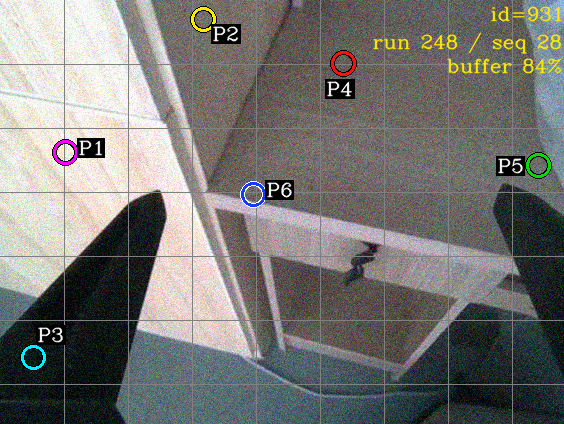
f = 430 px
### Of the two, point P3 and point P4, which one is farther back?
point P4

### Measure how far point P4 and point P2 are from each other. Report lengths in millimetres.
about 215 mm

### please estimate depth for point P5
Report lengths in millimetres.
about 414 mm

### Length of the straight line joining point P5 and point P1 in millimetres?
about 440 mm

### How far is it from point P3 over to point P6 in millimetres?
about 337 mm

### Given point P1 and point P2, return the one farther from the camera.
point P1

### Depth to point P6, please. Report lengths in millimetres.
about 410 mm

